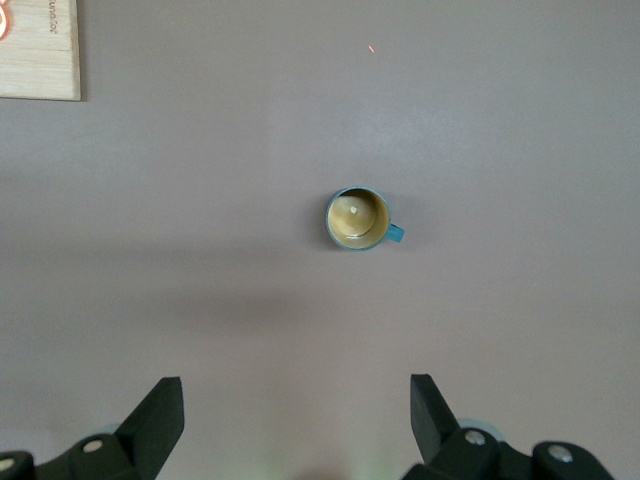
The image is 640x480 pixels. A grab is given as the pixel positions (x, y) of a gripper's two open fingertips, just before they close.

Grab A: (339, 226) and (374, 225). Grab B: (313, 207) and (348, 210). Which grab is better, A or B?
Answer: B

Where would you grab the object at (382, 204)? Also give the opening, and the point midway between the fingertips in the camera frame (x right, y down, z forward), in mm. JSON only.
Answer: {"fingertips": [[368, 208], [386, 193]], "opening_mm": 34, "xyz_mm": [79, -59, 558]}

